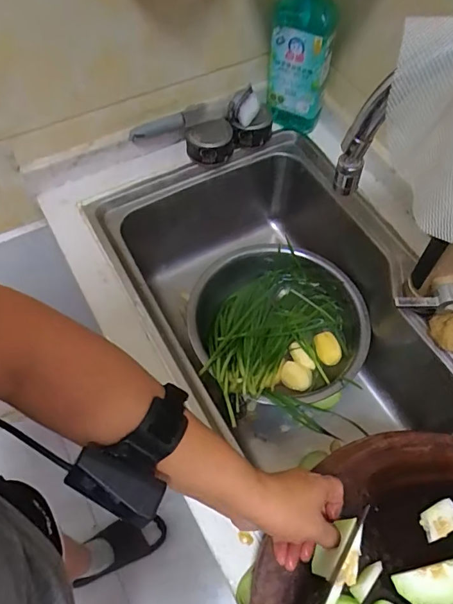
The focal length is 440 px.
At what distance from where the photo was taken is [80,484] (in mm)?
319

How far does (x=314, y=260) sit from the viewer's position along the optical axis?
87.1 centimetres

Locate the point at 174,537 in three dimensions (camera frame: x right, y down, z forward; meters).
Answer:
(-0.146, 0.660, 1.208)

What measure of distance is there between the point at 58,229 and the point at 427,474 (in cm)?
67.0

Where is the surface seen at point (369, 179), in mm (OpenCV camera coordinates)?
(257, -218, 786)

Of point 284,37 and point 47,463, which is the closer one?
point 284,37

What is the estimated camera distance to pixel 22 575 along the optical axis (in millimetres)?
330

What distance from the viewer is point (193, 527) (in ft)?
3.972

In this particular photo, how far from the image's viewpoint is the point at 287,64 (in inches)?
30.15

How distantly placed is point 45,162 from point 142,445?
568mm

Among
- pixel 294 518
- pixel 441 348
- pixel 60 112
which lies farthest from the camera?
pixel 60 112

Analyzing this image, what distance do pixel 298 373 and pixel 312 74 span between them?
0.517 meters

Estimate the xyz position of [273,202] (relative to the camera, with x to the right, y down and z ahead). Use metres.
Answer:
(0.100, -0.207, 0.935)

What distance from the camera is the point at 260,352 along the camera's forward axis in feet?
2.670

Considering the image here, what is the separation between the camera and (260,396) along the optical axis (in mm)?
695

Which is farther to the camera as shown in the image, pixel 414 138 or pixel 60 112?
pixel 60 112

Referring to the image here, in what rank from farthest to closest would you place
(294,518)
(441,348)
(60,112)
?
(60,112)
(441,348)
(294,518)

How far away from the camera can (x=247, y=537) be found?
49.7 cm

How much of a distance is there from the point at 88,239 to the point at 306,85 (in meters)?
0.462

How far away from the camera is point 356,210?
0.711 m

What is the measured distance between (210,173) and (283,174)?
150 millimetres

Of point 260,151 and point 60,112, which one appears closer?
point 60,112

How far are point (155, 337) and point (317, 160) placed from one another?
1.665 ft
